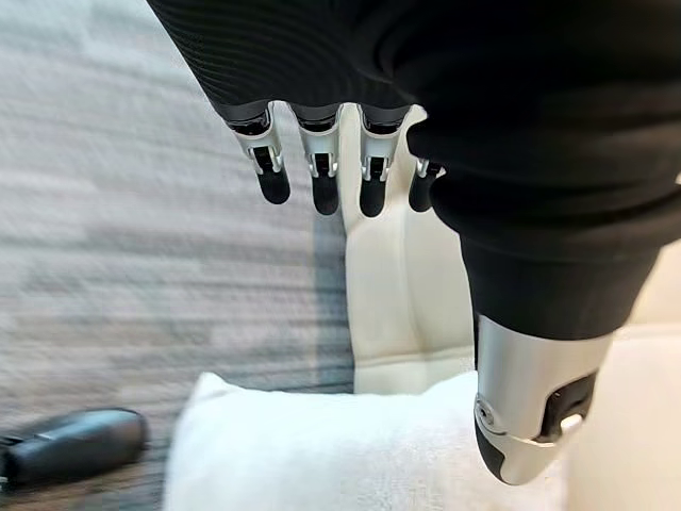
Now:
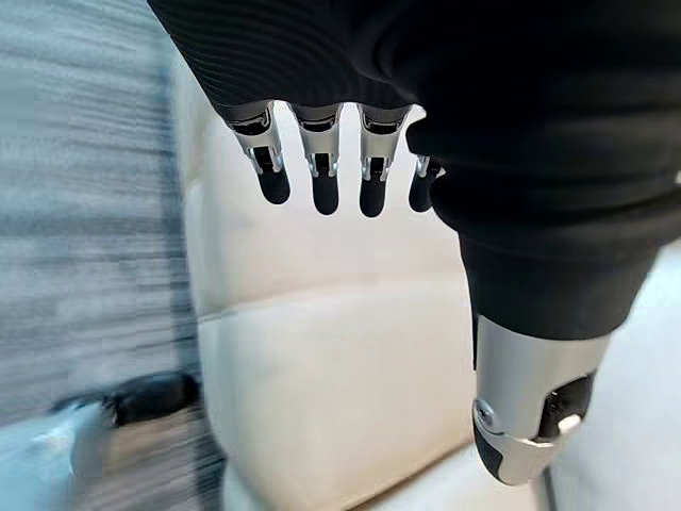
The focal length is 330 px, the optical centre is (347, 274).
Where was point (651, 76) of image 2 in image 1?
on the gripper
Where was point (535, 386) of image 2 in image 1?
on the gripper
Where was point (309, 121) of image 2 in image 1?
on the gripper
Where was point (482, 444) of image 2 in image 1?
on the gripper
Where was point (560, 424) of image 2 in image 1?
on the gripper
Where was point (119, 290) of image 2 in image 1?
[271, 322]
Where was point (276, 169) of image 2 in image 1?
on the gripper
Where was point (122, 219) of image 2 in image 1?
[278, 250]
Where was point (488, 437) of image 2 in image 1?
on the gripper
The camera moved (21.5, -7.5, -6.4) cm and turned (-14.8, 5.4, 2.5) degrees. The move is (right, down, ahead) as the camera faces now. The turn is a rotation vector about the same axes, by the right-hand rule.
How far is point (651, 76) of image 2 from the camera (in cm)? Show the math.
Match in image 1: it moves with the camera, so can't triangulate
Depth ≈ 3.8 cm
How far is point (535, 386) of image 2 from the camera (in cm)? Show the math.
Match in image 1: it moves with the camera, so can't triangulate
Depth ≈ 6.7 cm
